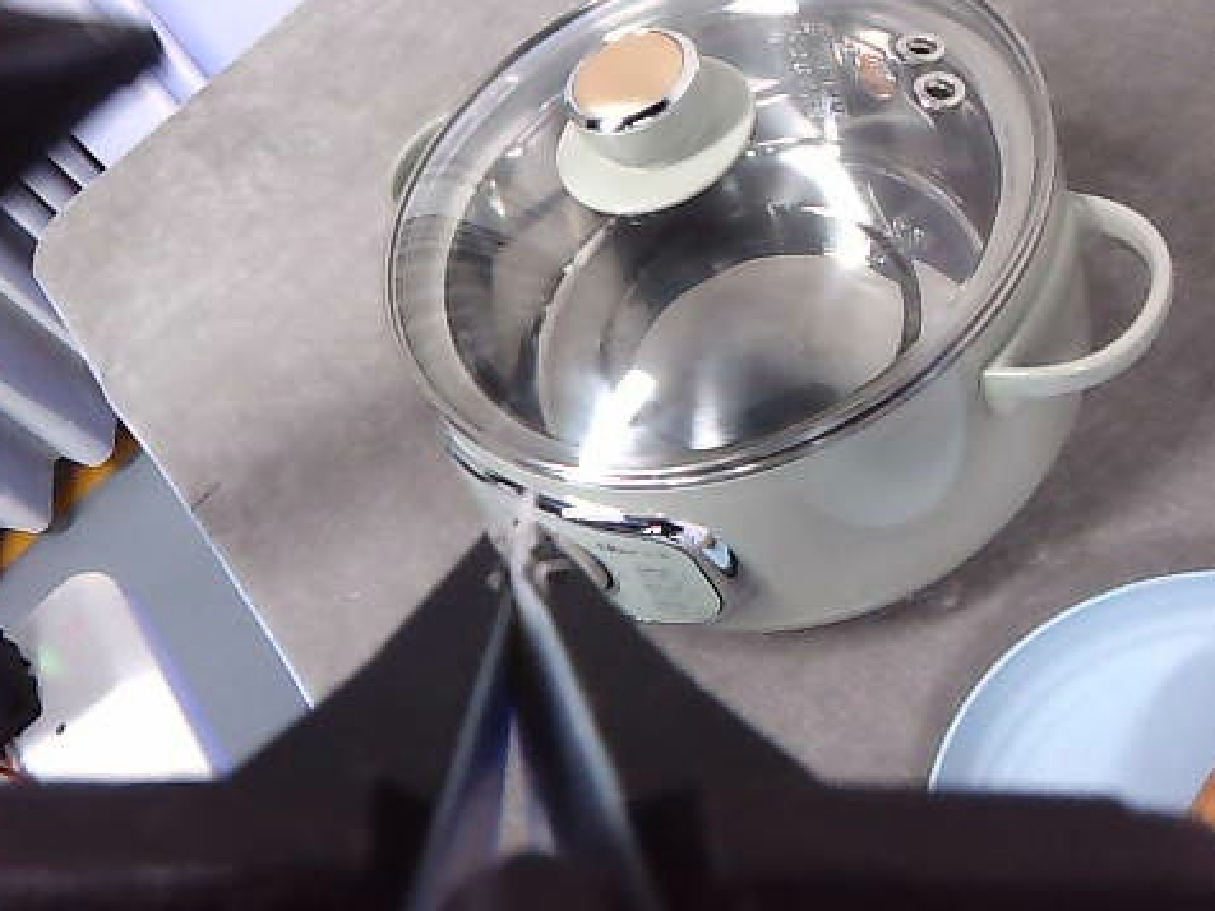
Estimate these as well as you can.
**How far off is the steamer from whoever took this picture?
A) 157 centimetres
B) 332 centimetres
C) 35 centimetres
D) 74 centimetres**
C)

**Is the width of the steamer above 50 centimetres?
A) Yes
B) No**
B)

